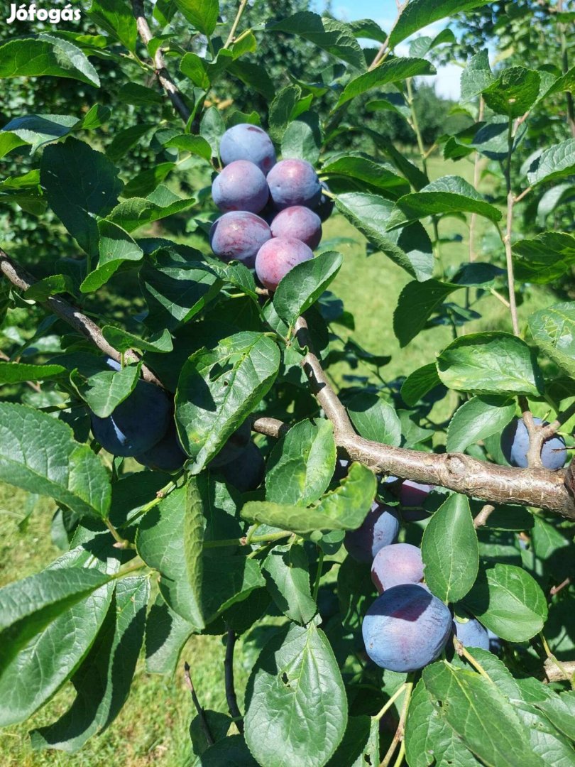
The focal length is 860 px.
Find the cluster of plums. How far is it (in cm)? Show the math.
Location: (404, 591)
Opposite edges: (378, 501), (422, 667)
Apparent size = √((422 − 378)² + (667 − 501)²) = 172 px
Actual size ≈ 8.2 cm
Depth = focal length × actual size ÷ apparent size = 860 × 8.2 ÷ 172 = 41.0 cm
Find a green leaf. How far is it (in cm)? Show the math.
Location: (103, 670)
Opposite edges: (64, 750), (147, 578)
Apparent size = √((147 − 64)² + (750 − 578)²) = 191 px
Actual size ≈ 8.2 cm
Depth = focal length × actual size ÷ apparent size = 860 × 8.2 ÷ 191 = 36.9 cm
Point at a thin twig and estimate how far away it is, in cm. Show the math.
Location: (231, 681)
Opposite edges: (227, 627), (240, 732)
Apparent size = √((240 − 227)² + (732 − 627)²) = 106 px
Actual size ≈ 5.9 cm
Depth = focal length × actual size ÷ apparent size = 860 × 5.9 ÷ 106 = 47.9 cm
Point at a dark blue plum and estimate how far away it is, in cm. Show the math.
Location: (406, 628)
Opposite edges: (370, 657), (440, 601)
Apparent size = √((440 − 370)² + (657 − 601)²) = 90 px
Actual size ≈ 4.2 cm
Depth = focal length × actual size ÷ apparent size = 860 × 4.2 ÷ 90 = 40.1 cm
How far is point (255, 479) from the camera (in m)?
0.454
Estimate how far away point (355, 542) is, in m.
0.446
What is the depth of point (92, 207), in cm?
41.8
